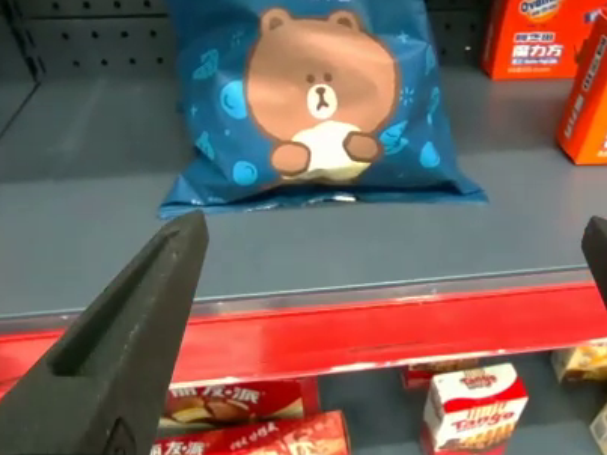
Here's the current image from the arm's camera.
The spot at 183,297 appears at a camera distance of 110 millimetres.
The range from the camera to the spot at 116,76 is 492 millimetres.
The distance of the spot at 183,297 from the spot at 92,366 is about 30 millimetres.
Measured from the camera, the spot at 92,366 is 82 millimetres away.
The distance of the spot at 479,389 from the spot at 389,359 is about 299 millimetres.
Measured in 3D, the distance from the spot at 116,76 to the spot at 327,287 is 342 millimetres.
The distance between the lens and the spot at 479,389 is 511 millimetres.
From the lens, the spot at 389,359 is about 270 millimetres away.
